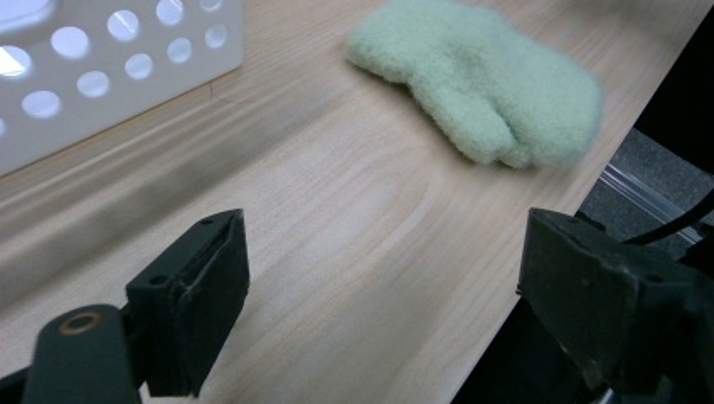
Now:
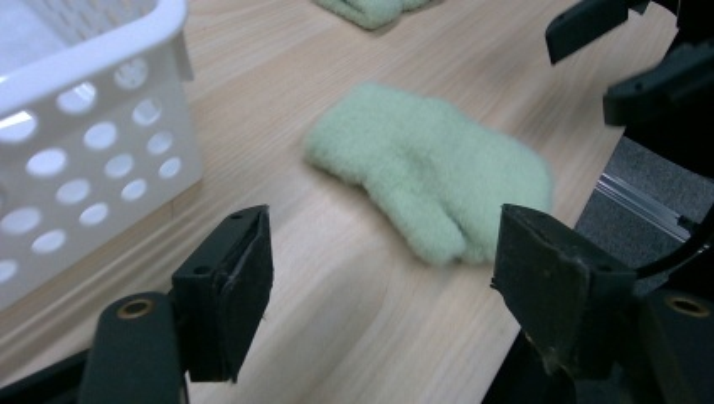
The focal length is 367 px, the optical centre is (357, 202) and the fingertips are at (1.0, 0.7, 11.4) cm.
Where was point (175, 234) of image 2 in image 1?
[214, 113]
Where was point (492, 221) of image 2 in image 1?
[542, 118]
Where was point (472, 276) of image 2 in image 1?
[514, 182]
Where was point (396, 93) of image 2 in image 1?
[444, 1]
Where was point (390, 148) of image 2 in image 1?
[437, 46]
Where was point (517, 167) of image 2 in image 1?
[567, 75]
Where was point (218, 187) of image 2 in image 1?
[257, 76]
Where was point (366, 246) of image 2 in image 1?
[407, 143]
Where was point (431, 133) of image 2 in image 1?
[481, 34]
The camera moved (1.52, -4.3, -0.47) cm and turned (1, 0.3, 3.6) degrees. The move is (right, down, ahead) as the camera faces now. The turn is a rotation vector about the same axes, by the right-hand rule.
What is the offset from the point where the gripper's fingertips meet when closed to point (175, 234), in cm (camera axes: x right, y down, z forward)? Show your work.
In image 1: (214, 113)
Lens distortion: small
Corrected for the turn = (214, 113) rotated by (-1, -0.3, -3.6) degrees = (207, 129)
Disparity in y = 129 - 234 = -105 px
Pixels from centre = 129 - 202 = -73 px
Depth = (focal length · move down - pixels from centre · move ahead) / disparity = (367 · (-4.3) - (-73) · (-0.47)) / (-105) = (-1578.1 - 34.31) / (-105) = -1612.41 / (-105) = 15.4 cm
Right of the camera = (x - centre x) · depth / focal length = (175 - 357) · 15.4 / 367 = -7.6 cm
Down from the camera = (y - centre y) · depth / focal length = (234 - 202) · 15.4 / 367 = 1.3 cm
From the fingertips = (right, down, depth) - fingertips = (-7.6, 1.3, 15.4) - (1.0, 0.7, 11.4) = (-8.6, 0.6, 4.0) cm
Would closing now pinch that exact spot? no
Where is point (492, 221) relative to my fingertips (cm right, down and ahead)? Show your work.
In image 1: (542, 118)
Lens distortion: small
Corrected for the turn = (542, 118) rotated by (-1, -0.3, -3.6) degrees = (533, 114)
Disparity in y = 114 - 221 = -107 px
Pixels from centre = 114 - 202 = -88 px
Depth = (focal length · move down - pixels from centre · move ahead) / disparity = (367 · (-4.3) - (-88) · (-0.47)) / (-107) = (-1578.1 - 41.36) / (-107) = -1619.46 / (-107) = 15.1 cm
Right of the camera = (x - centre x) · depth / focal length = (492 - 357) · 15.1 / 367 = 5.6 cm
Down from the camera = (y - centre y) · depth / focal length = (221 - 202) · 15.1 / 367 = 0.8 cm
From the fingertips = (right, down, depth) - fingertips = (5.6, 0.8, 15.1) - (1.0, 0.7, 11.4) = (4.6, 0.1, 3.7) cm
Would closing now pinch that exact spot? no
